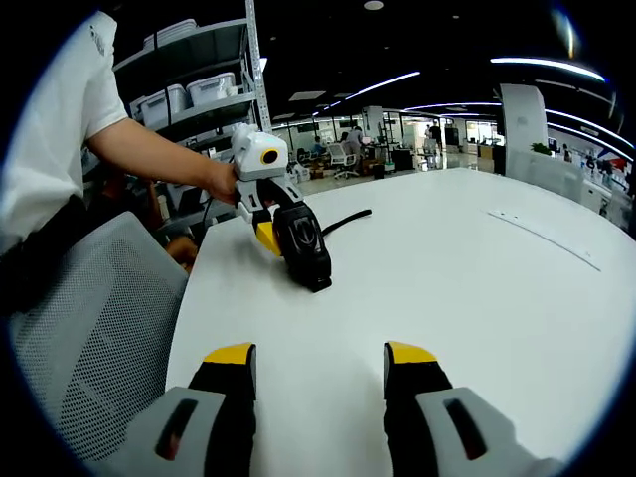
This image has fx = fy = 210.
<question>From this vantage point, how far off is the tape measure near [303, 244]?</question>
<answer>0.224 m.</answer>
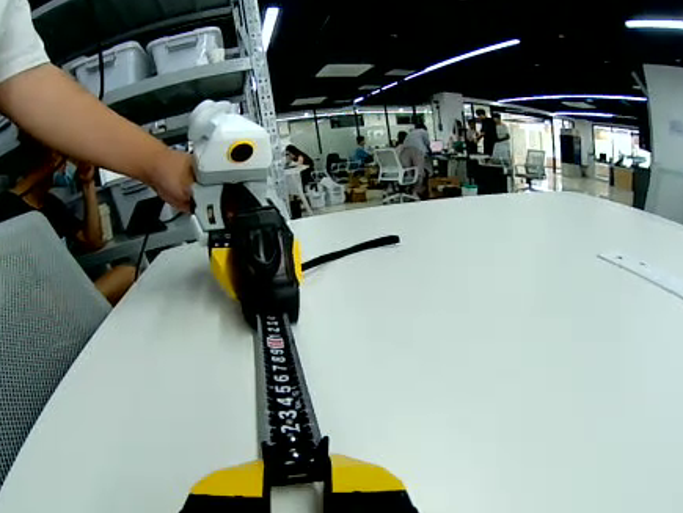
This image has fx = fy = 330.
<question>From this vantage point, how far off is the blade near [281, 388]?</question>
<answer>0.152 m.</answer>
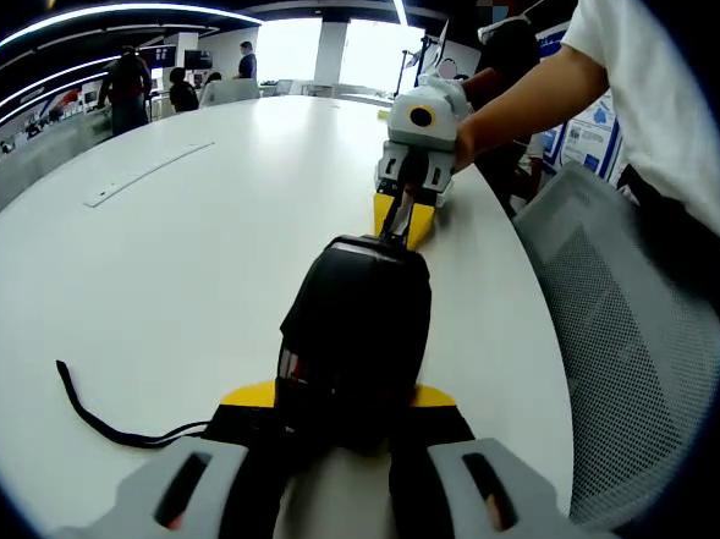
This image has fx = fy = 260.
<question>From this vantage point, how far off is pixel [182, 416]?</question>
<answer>0.094 m.</answer>
